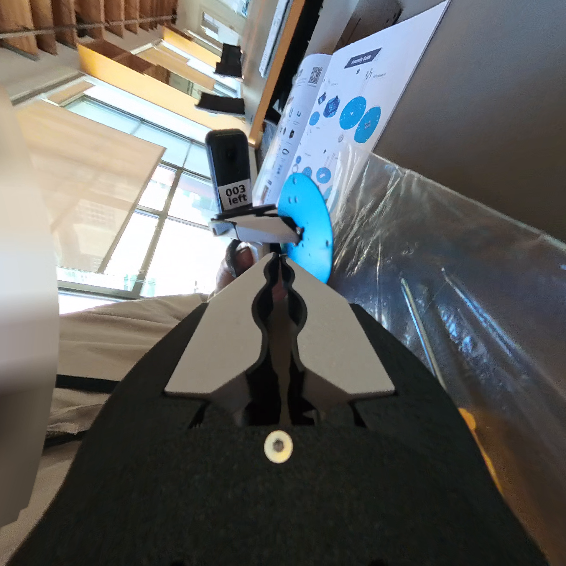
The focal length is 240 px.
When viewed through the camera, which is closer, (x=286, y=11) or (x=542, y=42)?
(x=542, y=42)

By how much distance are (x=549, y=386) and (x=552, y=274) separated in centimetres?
4.5

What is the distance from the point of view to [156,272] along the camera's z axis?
7.629 feet

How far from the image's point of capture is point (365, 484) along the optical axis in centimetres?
4.4

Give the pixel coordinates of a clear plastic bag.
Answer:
[459,245]

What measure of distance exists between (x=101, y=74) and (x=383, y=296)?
509.1 cm

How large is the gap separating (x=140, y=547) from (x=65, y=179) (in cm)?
326.8

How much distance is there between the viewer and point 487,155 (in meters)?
0.130

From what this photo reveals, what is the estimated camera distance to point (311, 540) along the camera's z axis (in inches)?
1.51

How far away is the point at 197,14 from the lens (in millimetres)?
4999

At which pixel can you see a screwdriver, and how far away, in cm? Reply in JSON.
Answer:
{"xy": [419, 324], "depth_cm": 14.5}

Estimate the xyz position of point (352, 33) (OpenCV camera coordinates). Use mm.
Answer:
(89, -319, 303)

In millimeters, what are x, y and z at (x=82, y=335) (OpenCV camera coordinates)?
(-278, 73, 329)

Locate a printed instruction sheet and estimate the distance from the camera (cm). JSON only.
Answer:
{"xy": [367, 101], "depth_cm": 24.5}

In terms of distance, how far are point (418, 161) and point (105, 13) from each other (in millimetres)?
6464

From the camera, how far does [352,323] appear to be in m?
0.086

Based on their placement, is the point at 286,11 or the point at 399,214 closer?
the point at 399,214

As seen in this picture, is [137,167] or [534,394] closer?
[534,394]

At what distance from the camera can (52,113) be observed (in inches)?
107.59

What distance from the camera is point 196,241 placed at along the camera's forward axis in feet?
9.224
